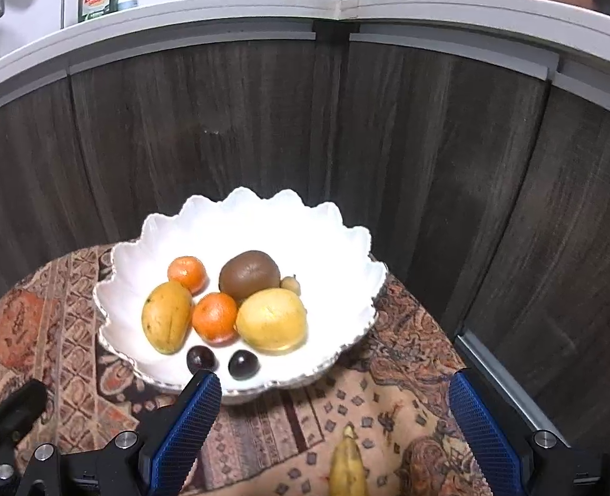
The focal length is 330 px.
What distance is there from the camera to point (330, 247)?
36.7 cm

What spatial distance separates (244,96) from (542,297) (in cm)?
50.0

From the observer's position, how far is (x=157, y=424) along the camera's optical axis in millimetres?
75

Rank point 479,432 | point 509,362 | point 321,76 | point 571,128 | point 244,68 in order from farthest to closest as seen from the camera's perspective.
point 321,76 → point 244,68 → point 509,362 → point 571,128 → point 479,432

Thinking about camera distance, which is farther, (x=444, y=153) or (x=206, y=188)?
(x=206, y=188)

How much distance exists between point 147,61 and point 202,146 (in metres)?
0.175

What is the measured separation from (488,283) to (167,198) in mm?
506

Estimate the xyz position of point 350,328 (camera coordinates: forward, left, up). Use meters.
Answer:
(0.265, -0.037, -0.067)

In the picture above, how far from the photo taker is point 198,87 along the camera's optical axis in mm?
446

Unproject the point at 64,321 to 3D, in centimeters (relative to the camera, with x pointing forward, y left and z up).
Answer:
(31.2, 29.8, -7.9)

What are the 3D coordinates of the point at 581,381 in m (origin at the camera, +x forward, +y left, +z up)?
(0.215, -0.273, -0.126)

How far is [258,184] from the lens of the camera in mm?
591

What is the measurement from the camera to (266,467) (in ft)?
0.677

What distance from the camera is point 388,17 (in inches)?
13.33

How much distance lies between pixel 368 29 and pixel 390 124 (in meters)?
0.158

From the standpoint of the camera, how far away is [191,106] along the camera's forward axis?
459 millimetres

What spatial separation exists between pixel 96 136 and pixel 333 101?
1.334 ft

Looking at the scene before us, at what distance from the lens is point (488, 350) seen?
13.54 inches

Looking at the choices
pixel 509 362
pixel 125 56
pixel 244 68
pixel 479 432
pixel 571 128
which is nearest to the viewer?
pixel 479 432

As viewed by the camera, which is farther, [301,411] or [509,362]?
[509,362]

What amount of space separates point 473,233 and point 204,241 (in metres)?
0.318

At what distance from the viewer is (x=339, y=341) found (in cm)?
26.6

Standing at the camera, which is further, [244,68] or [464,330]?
[244,68]
